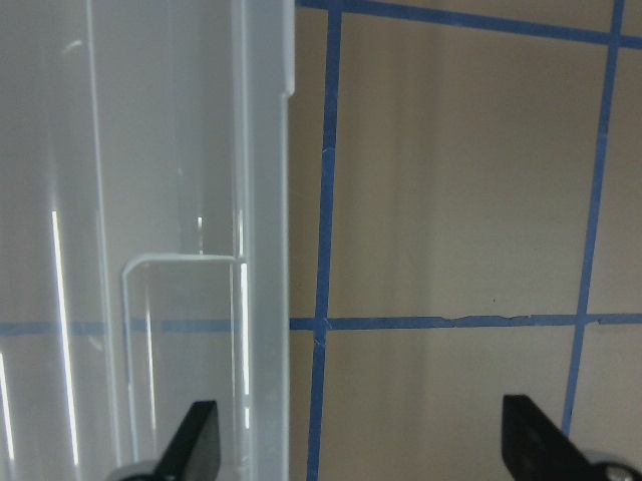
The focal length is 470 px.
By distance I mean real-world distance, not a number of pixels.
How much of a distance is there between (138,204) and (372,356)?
0.214 metres

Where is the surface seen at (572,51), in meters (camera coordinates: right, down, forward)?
(0.199, -0.151, 0.372)

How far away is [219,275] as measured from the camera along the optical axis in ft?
1.137

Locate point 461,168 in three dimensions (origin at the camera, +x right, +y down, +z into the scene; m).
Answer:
(0.110, -0.057, 0.370)

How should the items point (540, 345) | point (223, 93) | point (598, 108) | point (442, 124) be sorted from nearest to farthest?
1. point (223, 93)
2. point (442, 124)
3. point (598, 108)
4. point (540, 345)

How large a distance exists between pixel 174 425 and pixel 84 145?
0.216 m

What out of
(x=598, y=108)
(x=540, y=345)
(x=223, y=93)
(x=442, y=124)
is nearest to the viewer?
(x=223, y=93)

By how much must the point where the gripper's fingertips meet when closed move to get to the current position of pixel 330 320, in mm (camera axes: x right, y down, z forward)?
(-6, 5, 209)

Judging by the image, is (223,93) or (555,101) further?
(555,101)

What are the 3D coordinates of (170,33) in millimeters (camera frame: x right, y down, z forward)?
(-103, -139, 313)

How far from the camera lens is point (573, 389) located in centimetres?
42.5

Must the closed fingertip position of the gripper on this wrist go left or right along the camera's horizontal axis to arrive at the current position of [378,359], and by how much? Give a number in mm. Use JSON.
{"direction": "right", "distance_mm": 34}

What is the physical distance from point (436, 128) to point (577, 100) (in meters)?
0.124

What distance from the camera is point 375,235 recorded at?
14.37 inches

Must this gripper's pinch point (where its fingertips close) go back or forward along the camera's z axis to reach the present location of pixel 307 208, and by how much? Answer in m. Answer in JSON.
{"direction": "forward", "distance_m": 0.191}

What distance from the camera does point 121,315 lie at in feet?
1.108

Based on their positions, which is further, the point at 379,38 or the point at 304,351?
the point at 304,351

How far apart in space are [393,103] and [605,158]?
193 millimetres

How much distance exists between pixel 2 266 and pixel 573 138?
1.451 ft

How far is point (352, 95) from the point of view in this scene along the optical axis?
13.54 inches

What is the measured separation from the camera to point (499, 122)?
0.369 meters

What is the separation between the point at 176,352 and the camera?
13.77 inches

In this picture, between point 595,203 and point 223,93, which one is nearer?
point 223,93

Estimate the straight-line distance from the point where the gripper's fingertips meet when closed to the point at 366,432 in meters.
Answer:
0.254

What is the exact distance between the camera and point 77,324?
33.3 cm

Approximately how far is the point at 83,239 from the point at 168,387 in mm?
125

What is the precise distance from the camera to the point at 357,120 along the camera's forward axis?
0.348m
